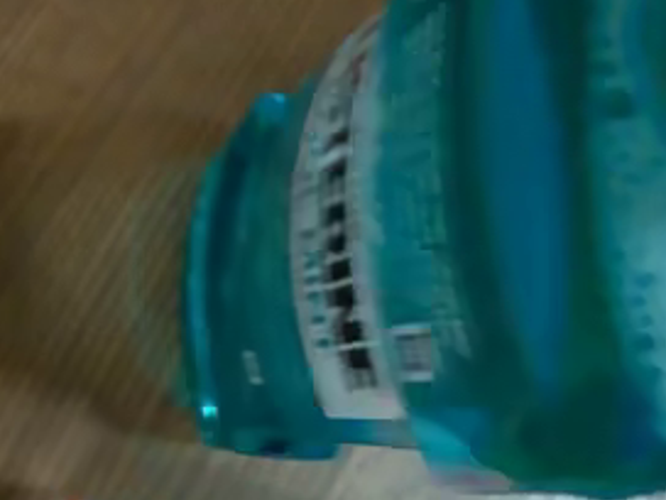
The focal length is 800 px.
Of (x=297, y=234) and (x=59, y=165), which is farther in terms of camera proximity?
(x=59, y=165)

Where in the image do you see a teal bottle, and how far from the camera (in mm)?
[539, 202], 77 mm

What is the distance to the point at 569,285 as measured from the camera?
76mm

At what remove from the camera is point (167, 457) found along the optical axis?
0.584 feet

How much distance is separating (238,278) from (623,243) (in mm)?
85

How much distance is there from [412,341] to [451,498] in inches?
4.91

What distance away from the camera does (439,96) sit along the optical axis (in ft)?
0.278

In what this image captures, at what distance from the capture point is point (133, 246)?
0.606 ft

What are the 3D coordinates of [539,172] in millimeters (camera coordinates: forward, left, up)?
(77, -18, 7)

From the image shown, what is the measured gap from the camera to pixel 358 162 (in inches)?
4.01

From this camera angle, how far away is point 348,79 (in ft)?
0.367

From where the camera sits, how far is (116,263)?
182 mm

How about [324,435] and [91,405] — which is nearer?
[324,435]

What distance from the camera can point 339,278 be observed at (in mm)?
107

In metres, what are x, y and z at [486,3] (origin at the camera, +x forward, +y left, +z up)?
(0.079, -0.014, 0.023)

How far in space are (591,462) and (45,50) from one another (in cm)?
15.7

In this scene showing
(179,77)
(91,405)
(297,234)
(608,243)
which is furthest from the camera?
(179,77)

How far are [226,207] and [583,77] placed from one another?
0.320 ft
